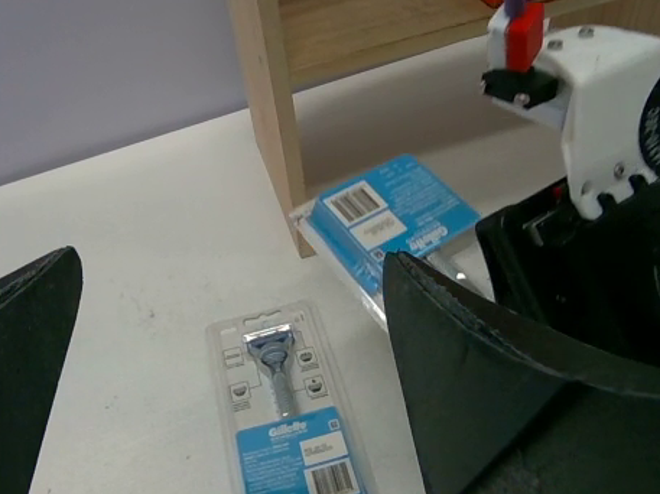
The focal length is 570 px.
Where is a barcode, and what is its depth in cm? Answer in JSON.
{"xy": [331, 483], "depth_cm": 39.4}
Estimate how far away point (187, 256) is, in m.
0.596
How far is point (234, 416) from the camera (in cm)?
46.1
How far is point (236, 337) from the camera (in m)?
0.515
